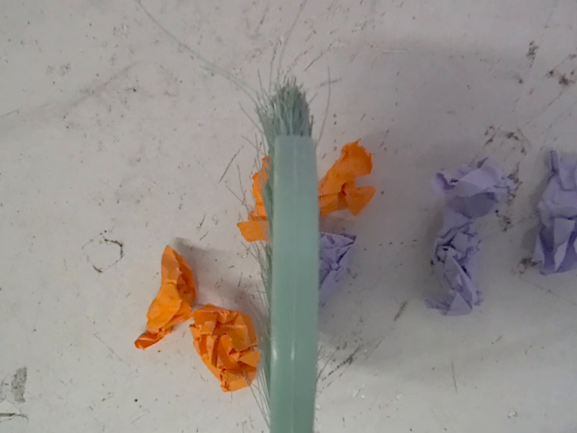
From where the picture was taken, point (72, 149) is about 30.5 centimeters away.
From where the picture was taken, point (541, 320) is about 24.0 centimeters away.
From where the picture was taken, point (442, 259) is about 24.1 centimeters away.
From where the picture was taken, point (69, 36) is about 32.1 centimeters away.
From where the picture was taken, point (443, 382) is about 24.1 centimeters away.
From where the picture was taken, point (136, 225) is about 28.8 centimeters away.
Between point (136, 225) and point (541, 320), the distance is 21.6 centimeters.
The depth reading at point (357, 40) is 28.7 centimeters.
